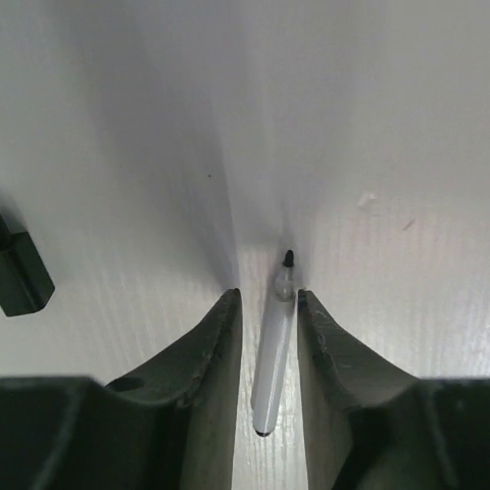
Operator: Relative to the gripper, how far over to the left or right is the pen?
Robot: right: 0.004 meters
